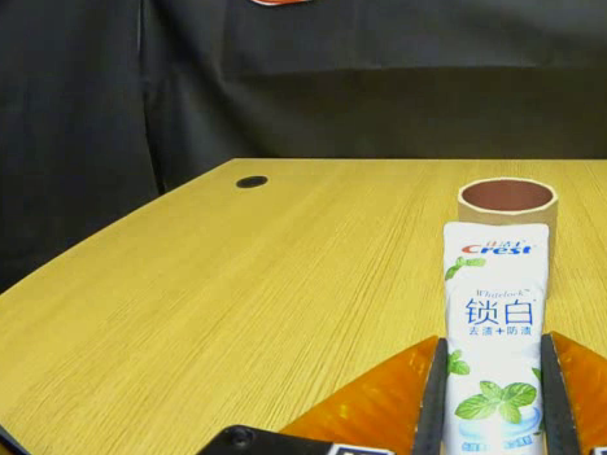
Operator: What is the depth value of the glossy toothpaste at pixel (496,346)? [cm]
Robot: 11.6
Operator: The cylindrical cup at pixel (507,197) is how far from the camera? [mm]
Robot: 273
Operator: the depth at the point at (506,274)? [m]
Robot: 0.125
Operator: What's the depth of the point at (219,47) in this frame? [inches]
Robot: 29.2
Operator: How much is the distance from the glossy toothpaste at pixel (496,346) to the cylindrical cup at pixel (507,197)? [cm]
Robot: 19.4
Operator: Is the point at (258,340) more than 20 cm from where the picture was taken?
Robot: Yes
